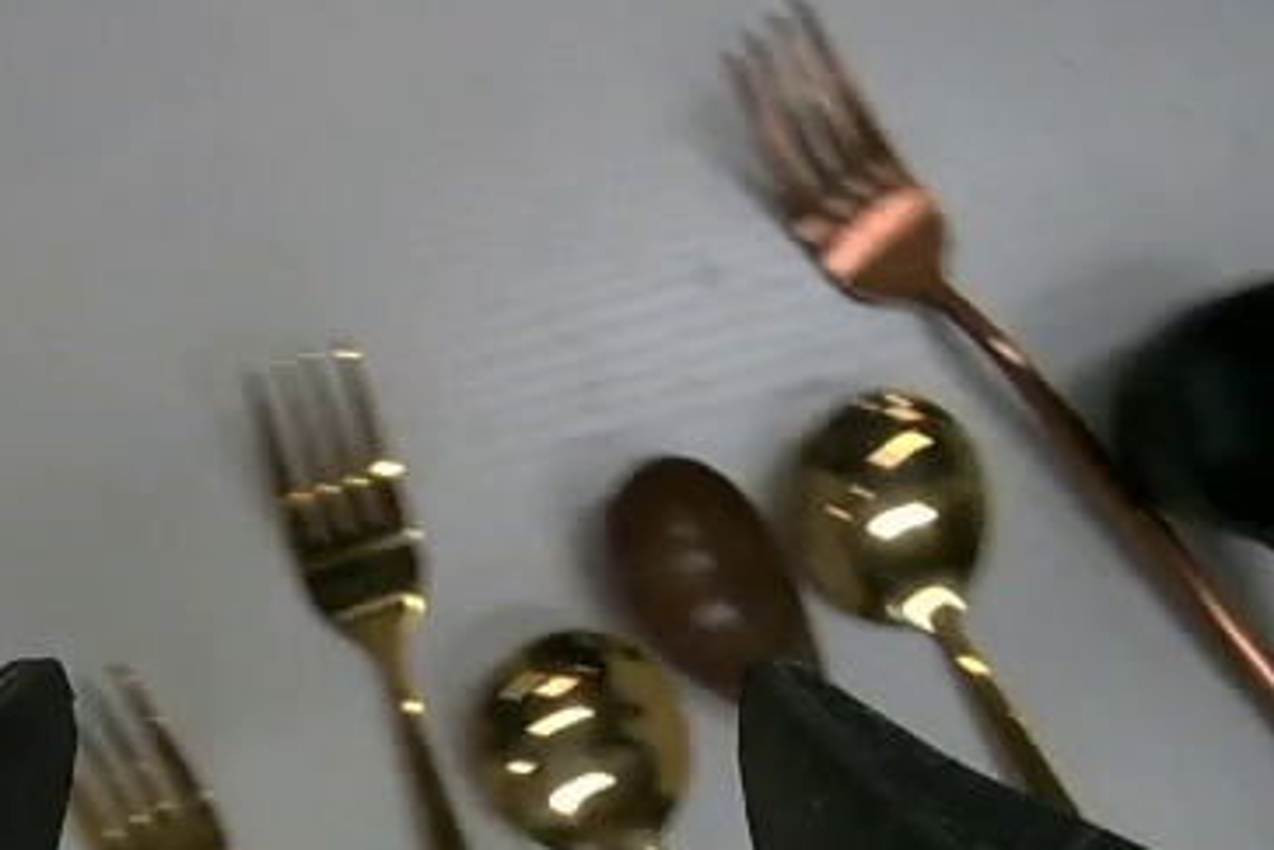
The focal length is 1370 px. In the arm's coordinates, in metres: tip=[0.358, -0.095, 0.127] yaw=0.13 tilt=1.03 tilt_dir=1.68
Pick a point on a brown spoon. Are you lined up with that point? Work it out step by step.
Brown spoon: at (698, 561)
Where the gripper would land if lowered straight down: (399, 708)
Error right in the image ≈ 0.055 m
Error up in the image ≈ 0.025 m
Image right, in the arm's axes = (cos(yaw), sin(yaw)) = (cos(0.13), sin(0.13)) = (0.992, 0.130)
Image up, in the arm's axes = (-sin(yaw), cos(yaw)) = (-0.130, 0.992)
Move = error right · image right + error up · image up = 0.055 · (0.992, 0.130) + 0.025 · (-0.130, 0.992) = (0.051, 0.032) m
Target = tip + move = (0.358, -0.095) + (0.051, 0.032) = (0.409, -0.063) m
Length of the move = √(0.051² + 0.032²) = 0.060 m
Lined up (within 0.02 m)? 0.060 ≥ 0.02, so no
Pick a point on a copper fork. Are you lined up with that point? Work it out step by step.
Copper fork: at (852, 204)
Where the gripper would land if lowered straight down: (399, 708)
Error right in the image ≈ 0.090 m
Error up in the image ≈ 0.097 m
Image right, in the arm's axes = (cos(yaw), sin(yaw)) = (cos(0.13), sin(0.13)) = (0.992, 0.130)
Image up, in the arm's axes = (-sin(yaw), cos(yaw)) = (-0.130, 0.992)
Move = error right · image right + error up · image up = 0.090 · (0.992, 0.130) + 0.097 · (-0.130, 0.992) = (0.077, 0.108) m
Target = tip + move = (0.358, -0.095) + (0.077, 0.108) = (0.435, 0.013) m
Length of the move = √(0.077² + 0.108²) = 0.133 m
Lined up (within 0.02 m)? 0.133 ≥ 0.02, so no
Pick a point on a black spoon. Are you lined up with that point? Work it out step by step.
Black spoon: at (1251, 404)
Where the gripper would land if lowered straight down: (399, 708)
Error right in the image ≈ 0.159 m
Error up in the image ≈ 0.054 m
Image right, in the arm's axes = (cos(yaw), sin(yaw)) = (cos(0.13), sin(0.13)) = (0.992, 0.130)
Image up, in the arm's axes = (-sin(yaw), cos(yaw)) = (-0.130, 0.992)
Move = error right · image right + error up · image up = 0.159 · (0.992, 0.130) + 0.054 · (-0.130, 0.992) = (0.151, 0.074) m
Target = tip + move = (0.358, -0.095) + (0.151, 0.074) = (0.509, -0.021) m
Length of the move = √(0.151² + 0.074²) = 0.168 m
Lined up (within 0.02 m)? 0.168 ≥ 0.02, so no
